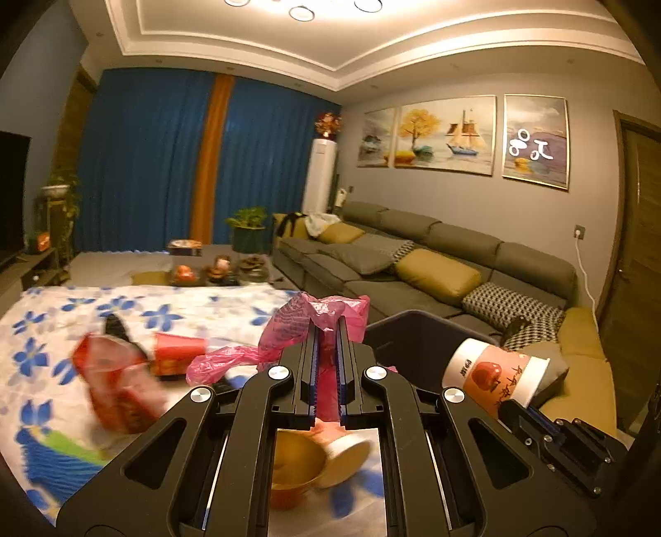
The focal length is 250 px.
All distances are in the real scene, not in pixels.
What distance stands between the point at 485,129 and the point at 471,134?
0.146 metres

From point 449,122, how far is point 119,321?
2687 millimetres

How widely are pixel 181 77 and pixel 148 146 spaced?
1.011m

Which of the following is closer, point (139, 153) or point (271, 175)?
point (139, 153)

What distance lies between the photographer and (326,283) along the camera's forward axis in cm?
190.0

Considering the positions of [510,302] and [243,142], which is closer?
[510,302]

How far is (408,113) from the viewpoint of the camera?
238.2 cm

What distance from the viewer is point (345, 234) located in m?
2.571

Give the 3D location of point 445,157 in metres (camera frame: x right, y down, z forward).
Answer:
(1.122, -1.003, 2.066)

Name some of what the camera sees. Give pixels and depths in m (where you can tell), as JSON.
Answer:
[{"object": "crumpled pink plastic bag", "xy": [305, 326]}, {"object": "dark grey plastic bin", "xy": [417, 343], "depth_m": 0.537}]

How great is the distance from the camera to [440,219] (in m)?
2.167

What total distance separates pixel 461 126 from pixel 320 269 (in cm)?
187.4

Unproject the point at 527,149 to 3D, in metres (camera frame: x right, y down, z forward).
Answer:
(1.577, -0.892, 1.361)

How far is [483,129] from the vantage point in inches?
65.70

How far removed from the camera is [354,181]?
325.9 cm

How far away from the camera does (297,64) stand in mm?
2489

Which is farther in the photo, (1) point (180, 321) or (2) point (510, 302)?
(2) point (510, 302)

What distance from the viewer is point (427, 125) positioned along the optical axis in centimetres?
218.9
